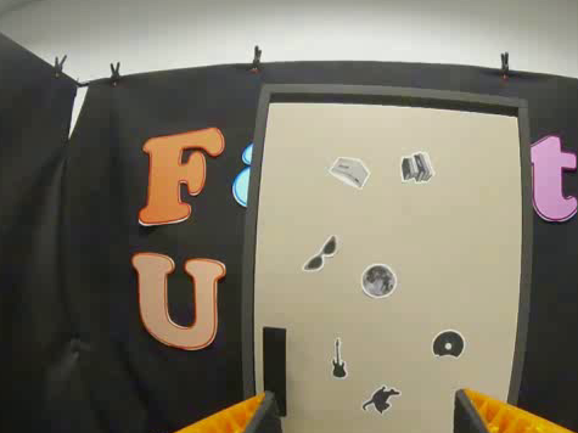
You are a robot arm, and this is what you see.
- In three-dimensional space, how far apart are the spot at (x=72, y=263) and the shoe cabinet located at (x=387, y=311)?
a) 3.502 m
b) 1.038 m
c) 1.906 m
d) 0.565 m
- b) 1.038 m
- The spot at (x=67, y=338) and the spot at (x=472, y=343): which of them is farther from the lens?
a) the spot at (x=67, y=338)
b) the spot at (x=472, y=343)
- a) the spot at (x=67, y=338)
- The shoe cabinet located at (x=387, y=311) or the spot at (x=72, y=263), farther from camera?
a) the spot at (x=72, y=263)
b) the shoe cabinet located at (x=387, y=311)
- a) the spot at (x=72, y=263)
